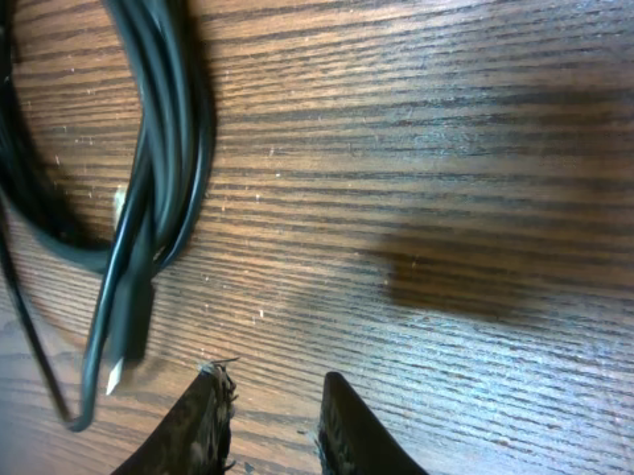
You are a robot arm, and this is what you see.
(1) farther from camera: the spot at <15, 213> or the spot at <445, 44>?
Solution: the spot at <15, 213>
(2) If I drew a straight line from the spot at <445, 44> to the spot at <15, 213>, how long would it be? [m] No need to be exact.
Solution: 0.18m
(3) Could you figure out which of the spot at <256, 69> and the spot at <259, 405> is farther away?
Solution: the spot at <259, 405>
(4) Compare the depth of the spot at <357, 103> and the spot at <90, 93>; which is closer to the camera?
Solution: the spot at <357, 103>
